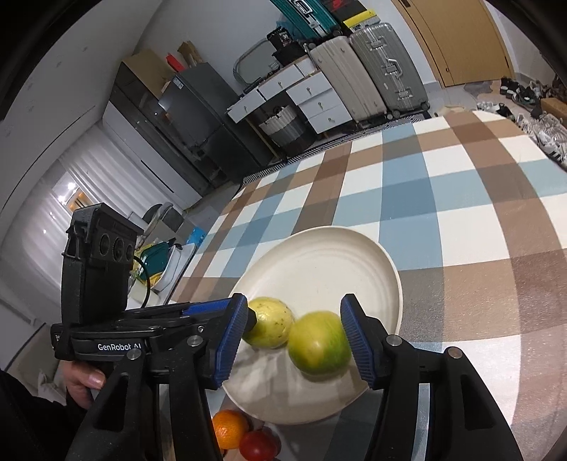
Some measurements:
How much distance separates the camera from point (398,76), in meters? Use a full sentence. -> Point (398,76) is at a depth of 1.024 m.
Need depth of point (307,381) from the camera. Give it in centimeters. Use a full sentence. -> In this image, the depth of point (307,381) is roughly 15.6 cm.
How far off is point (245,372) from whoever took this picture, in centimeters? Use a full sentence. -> The depth of point (245,372) is 19.1 cm.
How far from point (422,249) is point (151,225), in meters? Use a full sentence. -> The straight-line distance between point (151,225) and point (422,249) is 1.552 m.
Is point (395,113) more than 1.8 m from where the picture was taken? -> No.
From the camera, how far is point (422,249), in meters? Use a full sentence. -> Point (422,249) appears at a camera distance of 0.175 m.
